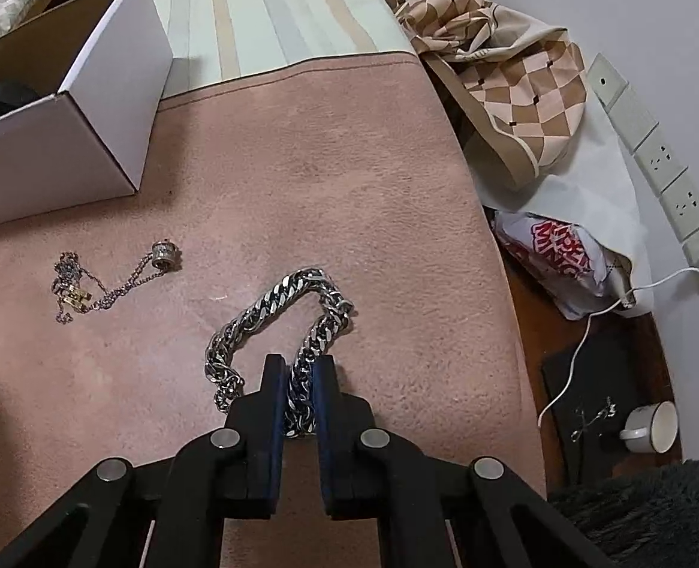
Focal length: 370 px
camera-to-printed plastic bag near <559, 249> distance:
46.1 cm
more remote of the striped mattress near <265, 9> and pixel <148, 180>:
the striped mattress near <265, 9>
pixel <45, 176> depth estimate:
12.0 cm
